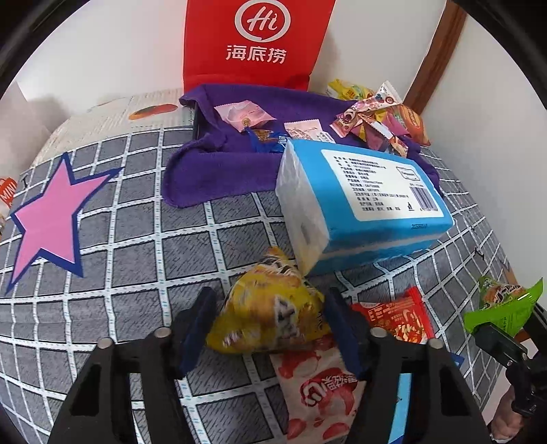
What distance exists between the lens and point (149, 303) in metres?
0.114

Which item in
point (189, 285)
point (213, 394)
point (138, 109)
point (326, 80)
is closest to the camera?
point (213, 394)

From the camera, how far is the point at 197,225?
6.02 inches

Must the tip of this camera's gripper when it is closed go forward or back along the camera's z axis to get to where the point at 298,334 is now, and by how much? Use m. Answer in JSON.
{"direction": "back", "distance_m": 0.032}

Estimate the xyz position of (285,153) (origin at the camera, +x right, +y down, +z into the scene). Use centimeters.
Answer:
(1.2, -6.3, 15.0)

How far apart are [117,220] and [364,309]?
0.203 meters

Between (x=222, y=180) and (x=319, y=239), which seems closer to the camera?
(x=319, y=239)

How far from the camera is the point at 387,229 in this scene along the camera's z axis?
0.378ft

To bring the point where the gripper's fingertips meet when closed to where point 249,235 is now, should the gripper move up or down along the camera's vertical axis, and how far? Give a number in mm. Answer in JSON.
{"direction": "up", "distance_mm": 36}

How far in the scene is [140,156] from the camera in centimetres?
18.2

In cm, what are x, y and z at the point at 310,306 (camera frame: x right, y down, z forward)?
(2.0, 3.4, 9.8)

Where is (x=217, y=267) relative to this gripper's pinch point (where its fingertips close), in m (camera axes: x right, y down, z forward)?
(-0.035, -0.014, 0.008)

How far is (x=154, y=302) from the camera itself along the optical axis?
11.5cm

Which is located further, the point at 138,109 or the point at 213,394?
the point at 138,109

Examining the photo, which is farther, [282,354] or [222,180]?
[222,180]

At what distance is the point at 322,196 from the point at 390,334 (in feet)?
0.263

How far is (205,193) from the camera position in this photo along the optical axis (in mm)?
162

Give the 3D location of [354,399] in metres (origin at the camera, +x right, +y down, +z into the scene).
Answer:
(0.049, 0.094, 0.088)

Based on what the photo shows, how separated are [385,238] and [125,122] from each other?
1.155ft

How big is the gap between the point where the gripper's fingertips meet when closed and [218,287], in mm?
33

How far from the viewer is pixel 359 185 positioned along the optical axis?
12.6 centimetres

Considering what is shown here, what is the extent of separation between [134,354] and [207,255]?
89 millimetres

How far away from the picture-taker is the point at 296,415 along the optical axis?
82mm

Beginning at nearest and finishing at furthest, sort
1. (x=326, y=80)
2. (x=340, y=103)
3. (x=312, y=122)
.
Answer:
(x=312, y=122) → (x=340, y=103) → (x=326, y=80)

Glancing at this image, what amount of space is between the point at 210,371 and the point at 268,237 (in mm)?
102

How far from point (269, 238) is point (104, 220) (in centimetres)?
14.2

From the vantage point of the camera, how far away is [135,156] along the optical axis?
180 mm
